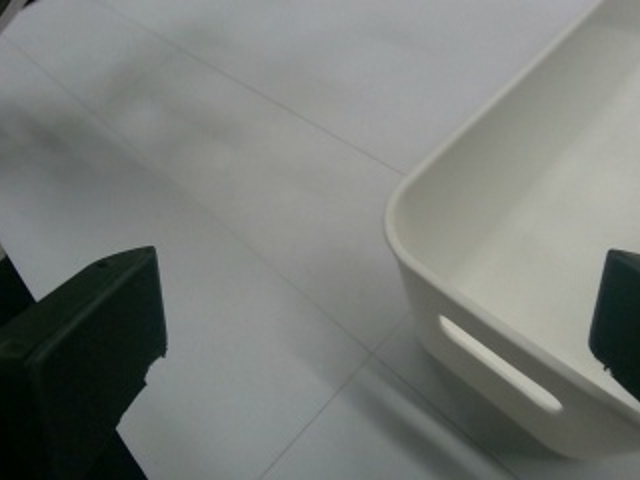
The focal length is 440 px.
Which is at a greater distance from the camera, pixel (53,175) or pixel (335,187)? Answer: pixel (53,175)
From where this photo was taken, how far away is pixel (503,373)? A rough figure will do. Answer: 14 cm
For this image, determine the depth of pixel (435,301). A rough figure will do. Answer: 12 cm
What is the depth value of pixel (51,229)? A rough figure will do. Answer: 30 cm
